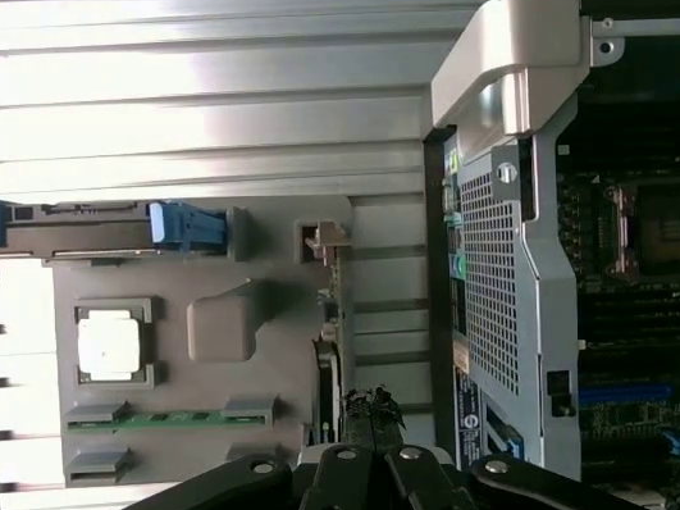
Would you say the point at <35, 65> lies more than 24 centimeters from where the camera is? Return JSON.
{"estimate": true}
Would you say the point at <340, 53> lies more than 20 centimeters from where the camera is? Return JSON.
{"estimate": true}
Would you say the point at <514, 440> lies more than 10 centimeters from where the camera is? Return JSON.
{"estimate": true}
Would you say the point at <519, 31> lies more than 50 centimeters from where the camera is? Return JSON.
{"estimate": false}
Would you say the point at <224, 310> lies more than 44 centimeters from where the camera is? Return JSON.
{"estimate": false}
Would you say the point at <601, 370> lies more than 20 centimeters from where the camera is? Return JSON.
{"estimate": true}
